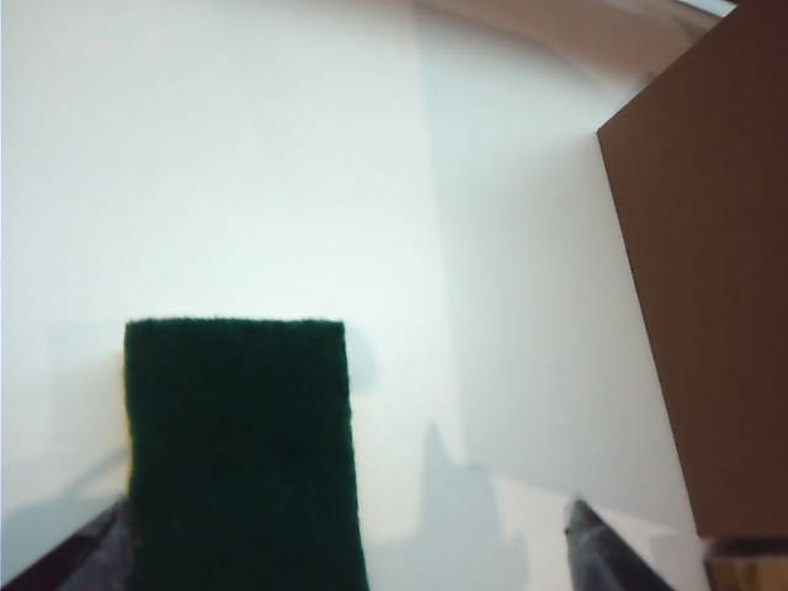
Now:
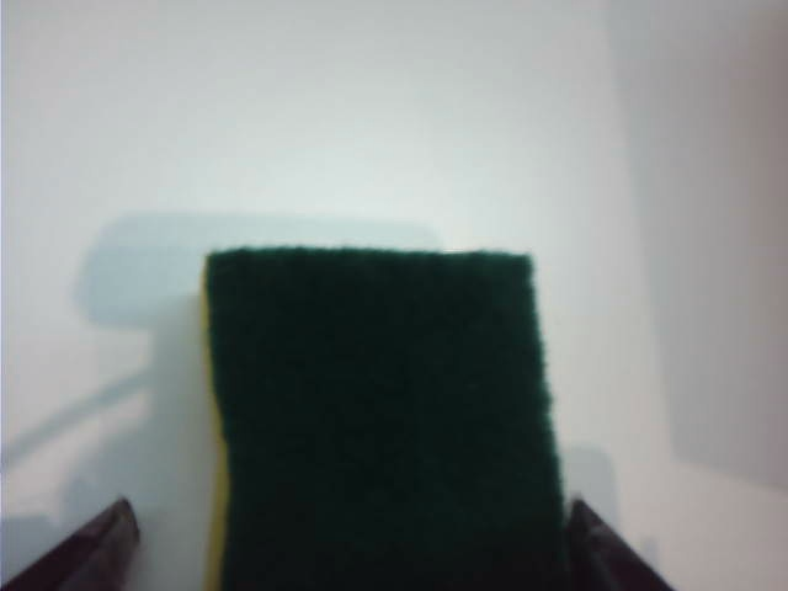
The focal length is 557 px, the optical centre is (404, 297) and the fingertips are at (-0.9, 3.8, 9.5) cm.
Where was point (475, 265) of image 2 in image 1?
[306, 328]
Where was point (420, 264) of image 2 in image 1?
[268, 328]
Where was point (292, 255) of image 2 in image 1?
[182, 323]
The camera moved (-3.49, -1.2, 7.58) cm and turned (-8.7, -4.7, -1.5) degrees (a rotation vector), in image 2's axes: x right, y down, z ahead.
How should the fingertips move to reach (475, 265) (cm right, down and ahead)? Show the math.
Match in image 1: (306, 328)
Lens distortion: small
Corrected for the turn = (306, 328) rotated by (8.7, 4.7, 1.5) degrees = (353, 241)
Disparity in x = 353 - 475 = -122 px
Pixels from centre = 353 - 404 = -51 px
Depth = (focal length * move right - pixels from centre * move ahead) / disparity = (557 * (-3.49) - (-51) * 7.58) / (-122) = (-1943.93 - (-386.58)) / (-122) = -1557.35 / (-122) = 12.8 cm
Right of the camera = (x - centre x) * depth / focal length = (475 - 404) * 12.8 / 557 = 1.6 cm
Down from the camera = (y - centre y) * depth / focal length = (265 - 297) * 12.8 / 557 = -0.7 cm
Offset = (right, down, depth) - fingertips = (1.6, -0.7, 12.8) - (-0.9, 3.8, 9.5) = (2.5, -4.5, 3.3) cm
Between the fingers? no
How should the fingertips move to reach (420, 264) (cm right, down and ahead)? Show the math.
Match in image 1: (268, 328)
Lens distortion: small
Corrected for the turn = (268, 328) rotated by (8.7, 4.7, 1.5) degrees = (316, 240)
Disparity in x = 316 - 420 = -104 px
Pixels from centre = 316 - 404 = -88 px
Depth = (focal length * move right - pixels from centre * move ahead) / disparity = (557 * (-3.49) - (-88) * 7.58) / (-104) = (-1943.93 - (-667.04)) / (-104) = -1276.89 / (-104) = 12.3 cm
Right of the camera = (x - centre x) * depth / focal length = (420 - 404) * 12.3 / 557 = 0.4 cm
Down from the camera = (y - centre y) * depth / focal length = (264 - 297) * 12.3 / 557 = -0.7 cm
Offset = (right, down, depth) - fingertips = (0.4, -0.7, 12.3) - (-0.9, 3.8, 9.5) = (1.3, -4.5, 2.8) cm
Between the fingers? no
